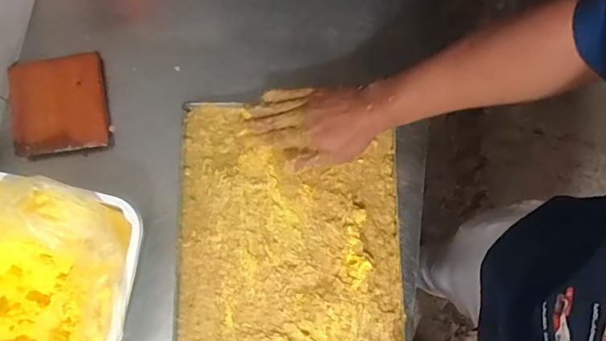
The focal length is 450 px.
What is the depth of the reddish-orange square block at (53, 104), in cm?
63.2
